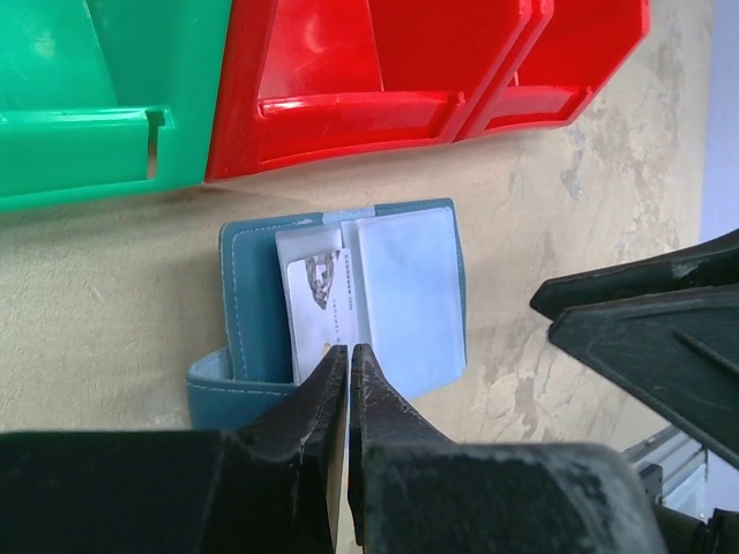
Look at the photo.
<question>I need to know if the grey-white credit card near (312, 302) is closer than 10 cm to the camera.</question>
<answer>No</answer>
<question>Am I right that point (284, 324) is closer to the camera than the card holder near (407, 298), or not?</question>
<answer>Yes</answer>
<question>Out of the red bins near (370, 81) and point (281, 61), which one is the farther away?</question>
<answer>The red bins near (370, 81)</answer>
